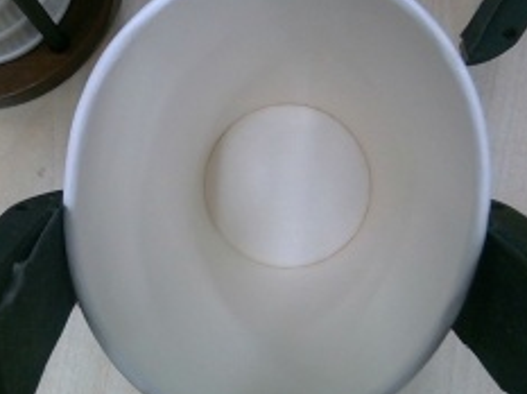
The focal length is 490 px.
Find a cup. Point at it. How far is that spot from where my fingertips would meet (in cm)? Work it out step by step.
Where the fingertips would meet: at (248, 220), depth ≈ 11.4 cm
Cup: at (281, 189), depth ≈ 12.9 cm
Ahead = object depth − fingertip depth = 12.9 − 11.4 = 1.5 cm
Right of the fingertips ≈ 1.0 cm
Down from the fingertips ≈ -0.7 cm
Distance = √(ahead² + right² + down²) = √(1.5² + 1.0² + (-0.7)²) = 1.9 cm
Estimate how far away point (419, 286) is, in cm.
8.6
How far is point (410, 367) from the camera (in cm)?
7.9
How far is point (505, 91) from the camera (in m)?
0.200
